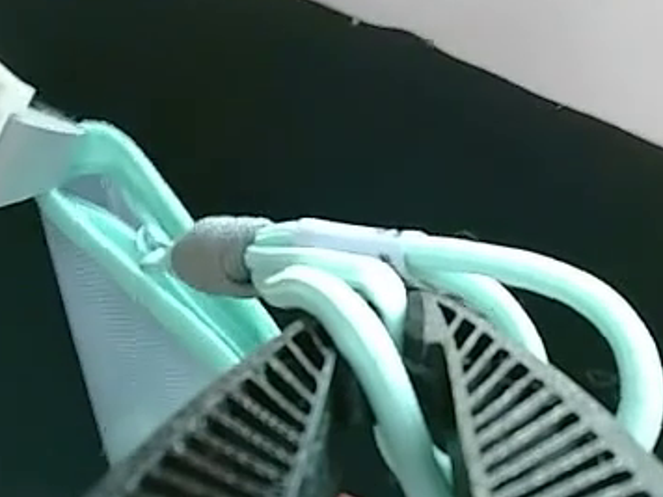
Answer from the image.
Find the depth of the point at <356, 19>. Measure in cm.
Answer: 68.7
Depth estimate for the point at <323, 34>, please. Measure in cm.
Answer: 66.7
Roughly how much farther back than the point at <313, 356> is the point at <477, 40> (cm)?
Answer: 52.7
